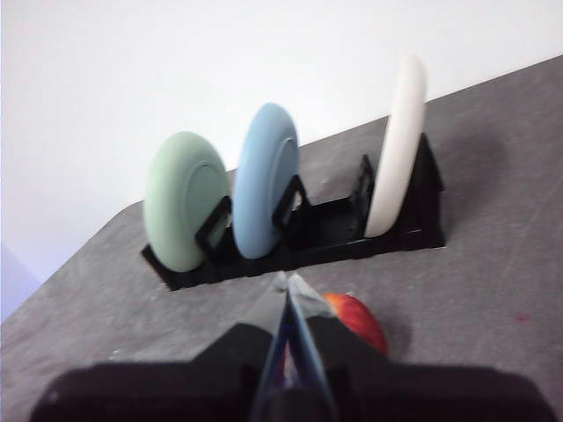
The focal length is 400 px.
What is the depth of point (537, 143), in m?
0.48
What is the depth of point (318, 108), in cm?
80.2
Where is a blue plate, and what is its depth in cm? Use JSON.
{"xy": [268, 164], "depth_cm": 42.2}
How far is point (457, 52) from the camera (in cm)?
67.6
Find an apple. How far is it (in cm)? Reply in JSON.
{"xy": [350, 311], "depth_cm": 30.5}
